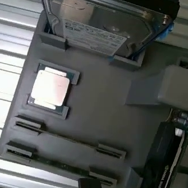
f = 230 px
Input: Distance from camera: which is greater, the spot at pixel (101, 90) or the hard drive at (103, 23)?
Output: the spot at pixel (101, 90)
Input: Which is farther away in this picture, the spot at pixel (179, 136) or the tray at (105, 103)?
Output: the tray at (105, 103)
Input: Report the depth value at the spot at pixel (91, 73).
Output: about 30.2 cm
Input: In terms of distance to the camera, which is greater: the processor chip at (50, 87) or the spot at pixel (140, 90)?
Output: the processor chip at (50, 87)
Input: The spot at pixel (72, 132) farther than the spot at pixel (83, 29) by?
Output: about 7.8 cm
Input: How long would a straight line from the spot at pixel (140, 90) to the processor chip at (50, 87) be?
Output: about 11.0 cm
Input: Along the viewing direction, how far away is the ram at (57, 163)?
Output: about 29.0 cm
Input: Depth reading at the spot at pixel (113, 50)?
Output: about 25.8 cm
